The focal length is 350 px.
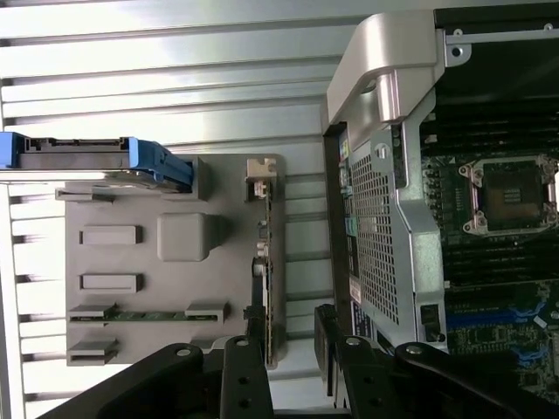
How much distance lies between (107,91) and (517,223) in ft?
1.414

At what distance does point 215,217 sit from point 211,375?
22.8 cm

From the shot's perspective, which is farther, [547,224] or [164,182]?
[547,224]

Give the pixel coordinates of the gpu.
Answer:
[271,252]

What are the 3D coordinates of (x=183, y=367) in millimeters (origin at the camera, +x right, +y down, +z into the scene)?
(-26, 42, 93)

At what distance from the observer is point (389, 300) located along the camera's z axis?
22.3cm

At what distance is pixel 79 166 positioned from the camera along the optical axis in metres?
0.191

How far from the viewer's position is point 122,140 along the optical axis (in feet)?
0.629

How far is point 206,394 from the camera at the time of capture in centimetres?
9.8

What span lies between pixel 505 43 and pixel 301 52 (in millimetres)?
205

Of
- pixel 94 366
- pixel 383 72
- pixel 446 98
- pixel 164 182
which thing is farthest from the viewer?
pixel 94 366

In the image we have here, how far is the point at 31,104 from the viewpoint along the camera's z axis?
35.1 cm

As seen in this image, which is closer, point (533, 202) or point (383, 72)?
point (383, 72)

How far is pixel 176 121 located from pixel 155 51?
7.7cm

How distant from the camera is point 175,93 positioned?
1.151 feet

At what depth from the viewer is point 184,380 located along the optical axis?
0.309 feet

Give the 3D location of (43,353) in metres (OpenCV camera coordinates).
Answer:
(-0.241, 0.143, 0.348)

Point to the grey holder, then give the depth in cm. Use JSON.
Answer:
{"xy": [182, 237], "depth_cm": 20.2}

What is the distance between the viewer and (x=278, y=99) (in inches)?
13.80
